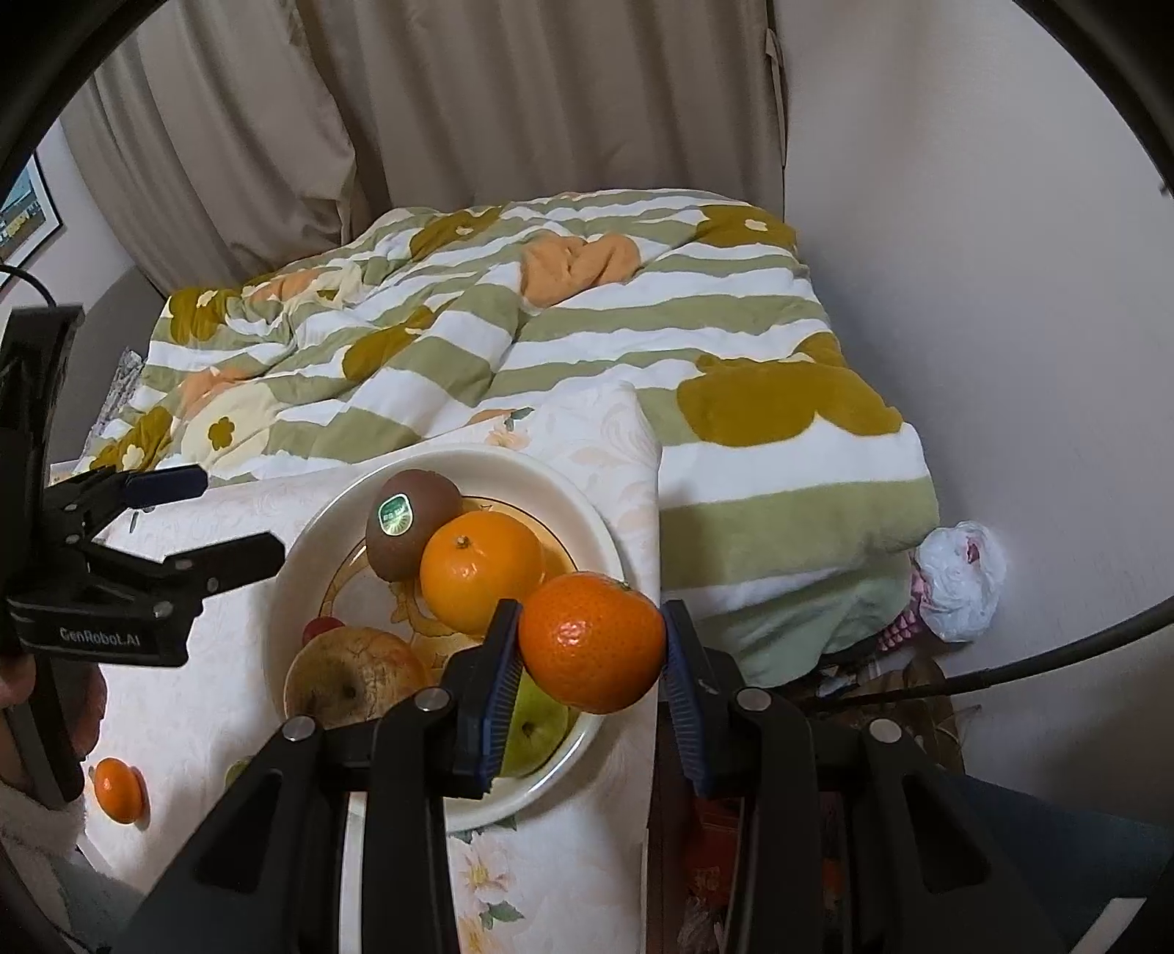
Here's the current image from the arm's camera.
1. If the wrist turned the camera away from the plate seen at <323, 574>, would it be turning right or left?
right
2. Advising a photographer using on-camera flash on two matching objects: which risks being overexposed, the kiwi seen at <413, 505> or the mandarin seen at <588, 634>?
the mandarin
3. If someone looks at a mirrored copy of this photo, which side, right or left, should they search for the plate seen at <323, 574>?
right
